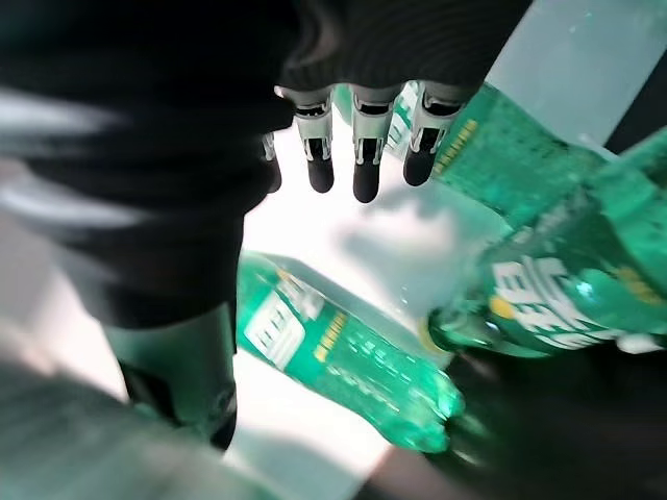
farther one between the surface at 519,306 and the surface at 203,384: the surface at 519,306
distance camera to the surface at 137,439: 7.1 centimetres
estimated 3D distance, the surface at 598,310 to the surface at 203,384: 11.9 centimetres
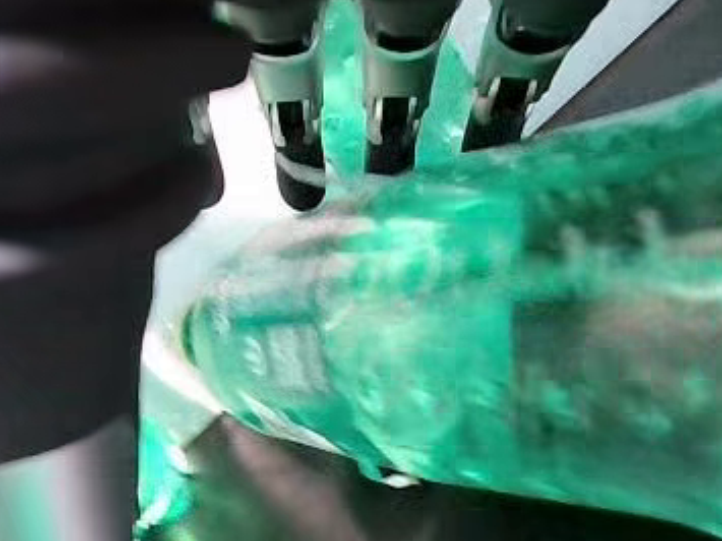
farther one between the surface at 125,72 and the surface at 657,308: the surface at 657,308
distance camera to the surface at 74,352: 5.8 centimetres
estimated 3D distance, the surface at 125,72 to the surface at 74,352: 2.6 centimetres
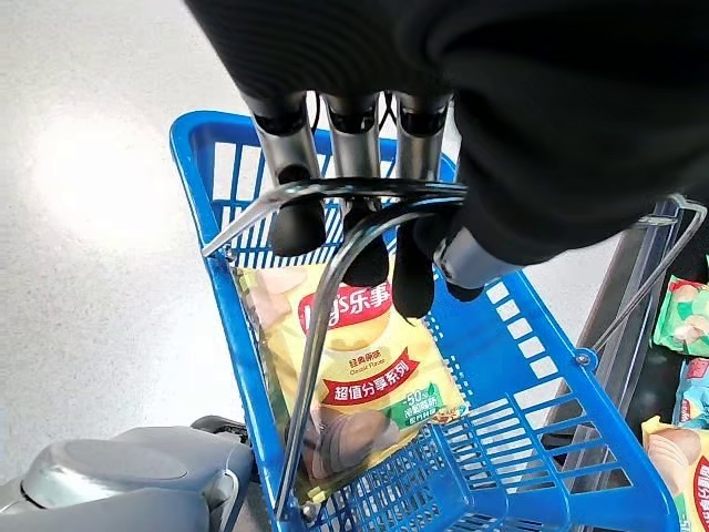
farther one between the surface at 346,126 and the surface at 456,346: the surface at 456,346
distance camera to the surface at 399,75: 7.1 centimetres
estimated 3D distance, the surface at 346,126 to the surface at 430,490: 38.6 centimetres
